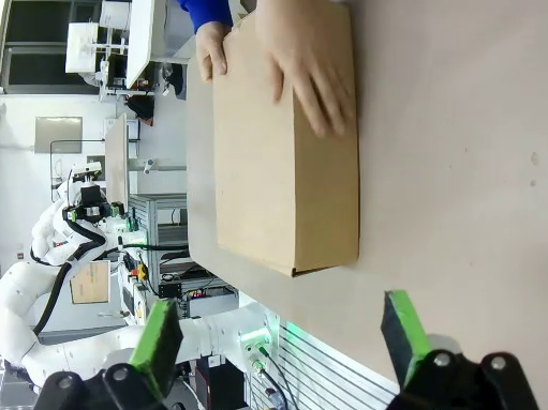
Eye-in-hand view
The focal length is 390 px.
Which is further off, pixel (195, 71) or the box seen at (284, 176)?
It's pixel (195, 71).
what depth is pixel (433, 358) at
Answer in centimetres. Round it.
Depth: 10 centimetres.
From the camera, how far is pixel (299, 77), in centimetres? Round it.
Around 43 centimetres.
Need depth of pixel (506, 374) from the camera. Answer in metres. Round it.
0.08 metres, roughly.
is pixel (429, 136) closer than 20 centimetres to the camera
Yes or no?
No
